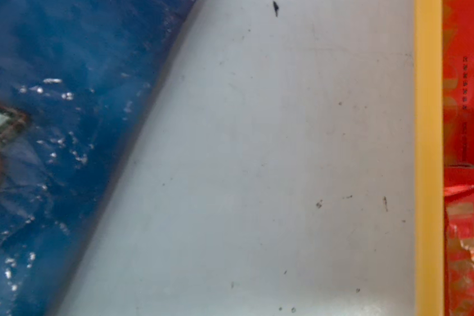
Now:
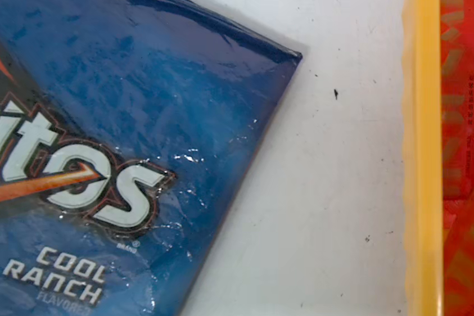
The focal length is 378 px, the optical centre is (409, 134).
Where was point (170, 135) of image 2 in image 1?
[11, 55]
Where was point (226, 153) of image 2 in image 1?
[109, 86]
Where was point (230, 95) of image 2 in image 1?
[110, 0]
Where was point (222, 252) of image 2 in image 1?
[118, 220]
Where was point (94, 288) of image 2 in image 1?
out of view
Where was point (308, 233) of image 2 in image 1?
[239, 196]
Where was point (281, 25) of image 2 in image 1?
out of view
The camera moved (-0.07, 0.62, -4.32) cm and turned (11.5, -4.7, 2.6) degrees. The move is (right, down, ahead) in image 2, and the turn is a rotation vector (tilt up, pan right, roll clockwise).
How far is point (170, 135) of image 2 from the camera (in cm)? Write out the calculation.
In image 1: (11, 55)
Lens distortion: small
Corrected for the turn = (11, 55) rotated by (-11.5, 4.7, -2.6) degrees = (75, 151)
Shift in x = 75 - 170 = -95 px
Pixels from centre = 75 - 409 = -334 px
Depth = (focal length · move right - pixels from centre · move ahead) / shift = (378 · (-0.07) - (-334) · (-4.32)) / (-95) = (-26.46 - 1442.88) / (-95) = -1469.34 / (-95) = 15.5 cm
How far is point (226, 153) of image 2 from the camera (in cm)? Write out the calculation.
In image 1: (109, 86)
Lens distortion: small
Corrected for the turn = (109, 86) rotated by (-11.5, 4.7, -2.6) degrees = (157, 175)
Shift in x = 157 - 226 = -69 px
Pixels from centre = 157 - 409 = -252 px
Depth = (focal length · move right - pixels from centre · move ahead) / shift = (378 · (-0.07) - (-252) · (-4.32)) / (-69) = (-26.46 - 1088.64) / (-69) = -1115.1 / (-69) = 16.2 cm
